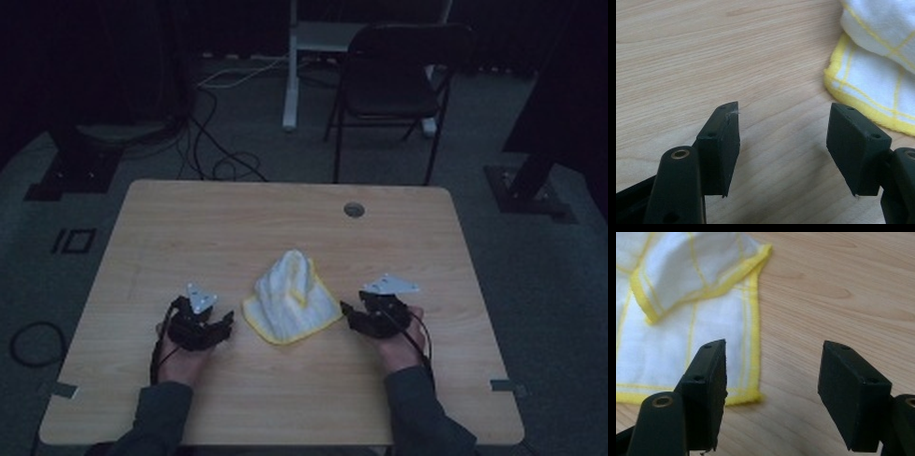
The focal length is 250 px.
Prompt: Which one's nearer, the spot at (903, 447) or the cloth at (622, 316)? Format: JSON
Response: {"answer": "spot at (903, 447)"}

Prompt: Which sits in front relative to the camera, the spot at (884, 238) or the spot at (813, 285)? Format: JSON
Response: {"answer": "spot at (813, 285)"}

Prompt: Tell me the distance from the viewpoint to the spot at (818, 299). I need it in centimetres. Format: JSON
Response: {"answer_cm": 19.7}

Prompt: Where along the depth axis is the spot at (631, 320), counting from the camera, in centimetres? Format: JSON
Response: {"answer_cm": 16.0}

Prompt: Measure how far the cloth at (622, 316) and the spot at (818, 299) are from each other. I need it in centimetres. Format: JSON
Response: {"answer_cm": 14.4}

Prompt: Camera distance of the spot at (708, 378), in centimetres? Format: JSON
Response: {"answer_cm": 7.4}

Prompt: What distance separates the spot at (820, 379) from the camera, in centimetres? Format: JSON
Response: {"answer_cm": 10.2}

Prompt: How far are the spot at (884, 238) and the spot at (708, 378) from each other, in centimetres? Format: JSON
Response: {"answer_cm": 24.2}

